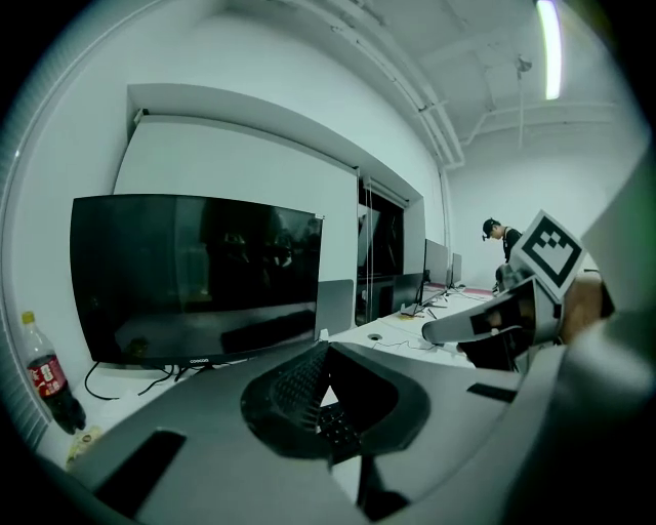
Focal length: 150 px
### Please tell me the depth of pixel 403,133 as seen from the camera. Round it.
1.27 m

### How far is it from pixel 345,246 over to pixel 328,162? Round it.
0.54 m

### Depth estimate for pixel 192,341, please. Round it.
0.26 m

